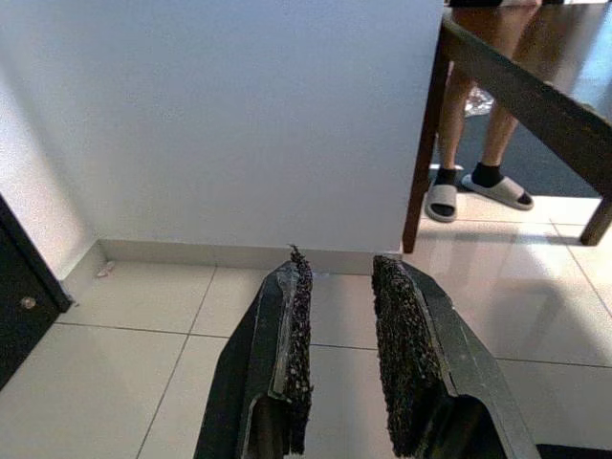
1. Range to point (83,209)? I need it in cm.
107.2
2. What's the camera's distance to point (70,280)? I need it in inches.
40.8
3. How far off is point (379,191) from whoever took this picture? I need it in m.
0.946
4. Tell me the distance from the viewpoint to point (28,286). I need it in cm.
92.0
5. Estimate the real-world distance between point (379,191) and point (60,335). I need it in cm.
87.8
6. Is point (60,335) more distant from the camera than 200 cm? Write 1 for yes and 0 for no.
0
